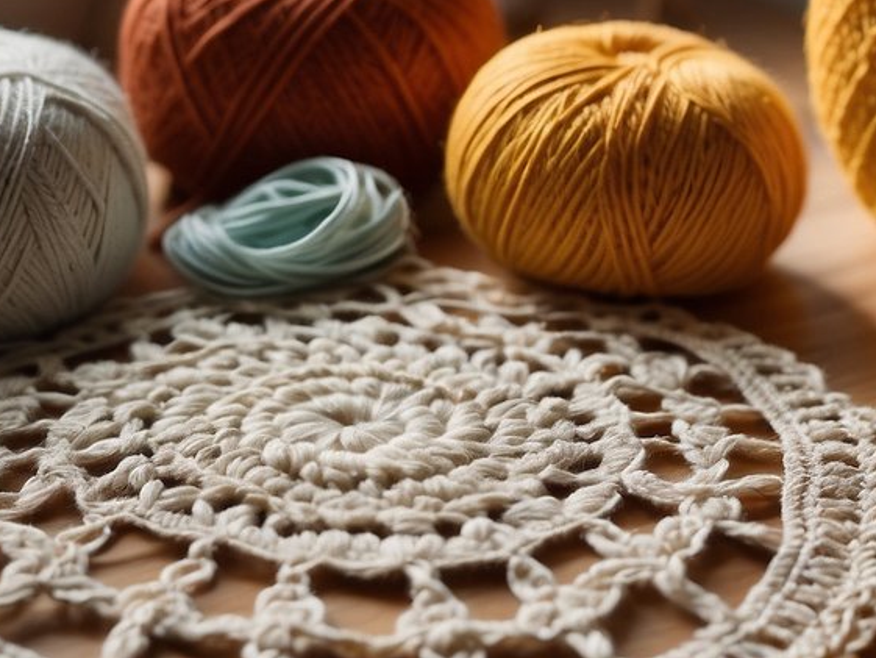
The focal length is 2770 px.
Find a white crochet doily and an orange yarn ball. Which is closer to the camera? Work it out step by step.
White crochet doily: at (347, 499), depth ~ 70.0 cm
Orange yarn ball: at (302, 49), depth ~ 83.0 cm
Comparison: 70.0 < 83.0
Closer: white crochet doily
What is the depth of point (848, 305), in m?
0.824
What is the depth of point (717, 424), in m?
0.742
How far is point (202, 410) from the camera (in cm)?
74.4
